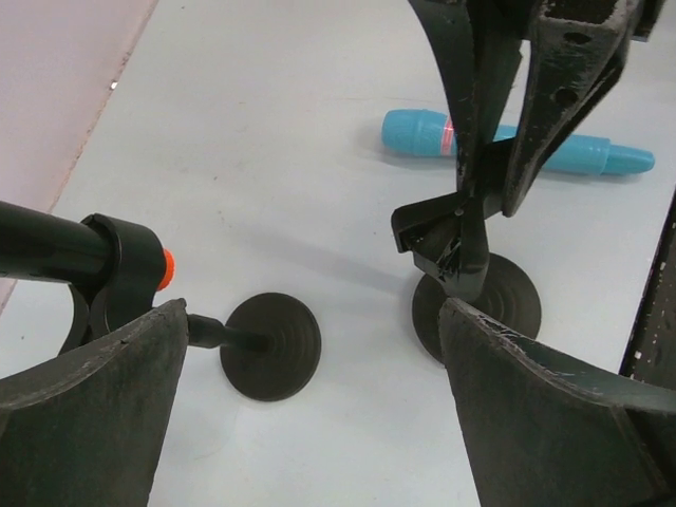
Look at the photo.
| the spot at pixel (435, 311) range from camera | 412 millimeters |
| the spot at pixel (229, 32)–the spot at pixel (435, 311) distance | 477 millimeters |
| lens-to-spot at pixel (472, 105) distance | 183 millimeters |
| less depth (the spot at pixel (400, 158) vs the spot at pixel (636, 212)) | the spot at pixel (636, 212) |
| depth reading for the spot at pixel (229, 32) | 620 millimeters |
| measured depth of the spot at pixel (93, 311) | 259 millimeters |
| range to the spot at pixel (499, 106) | 197 millimeters |
